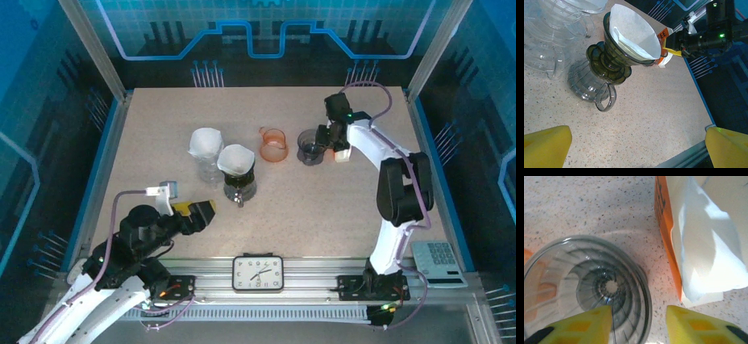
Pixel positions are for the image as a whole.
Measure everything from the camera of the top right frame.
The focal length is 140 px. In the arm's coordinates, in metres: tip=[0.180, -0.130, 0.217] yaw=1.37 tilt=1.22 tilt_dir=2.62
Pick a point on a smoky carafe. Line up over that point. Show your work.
Smoky carafe: at (592, 85)
Going straight down, the gripper lands at: (554, 160)
Error right in the picture ≈ 0.012 m
Error up in the picture ≈ 0.127 m
Picture right, in the arm's axes = (cos(yaw), sin(yaw)) = (cos(1.37), sin(1.37)) = (0.199, 0.980)
Picture up, in the arm's axes = (-sin(yaw), cos(yaw)) = (-0.980, 0.199)
Move = error right × picture right + error up × picture up = 0.012 × (0.199, 0.980) + 0.127 × (-0.980, 0.199) = (-0.122, 0.037) m
New position = tip + move = (0.180, -0.130) + (-0.122, 0.037) = (0.058, -0.093) m
Length of the move = √((-0.122)² + 0.037²) = 0.127 m
Lined up before moving (within 0.02 m)? 0.127 ≥ 0.02, so no
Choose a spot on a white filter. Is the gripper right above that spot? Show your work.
White filter: at (636, 35)
Going straight down, the gripper lands at: (554, 160)
Error right in the picture ≈ 0.033 m
Error up in the picture ≈ 0.197 m
Picture right, in the arm's axes = (cos(yaw), sin(yaw)) = (cos(1.37), sin(1.37)) = (0.199, 0.980)
Picture up, in the arm's axes = (-sin(yaw), cos(yaw)) = (-0.980, 0.199)
Move = error right × picture right + error up × picture up = 0.033 × (0.199, 0.980) + 0.197 × (-0.980, 0.199) = (-0.186, 0.072) m
New position = tip + move = (0.180, -0.130) + (-0.186, 0.072) = (-0.006, -0.058) m
Length of the move = √((-0.186)² + 0.072²) = 0.199 m
Lined up (within 0.02 m)? 0.199 ≥ 0.02, so no
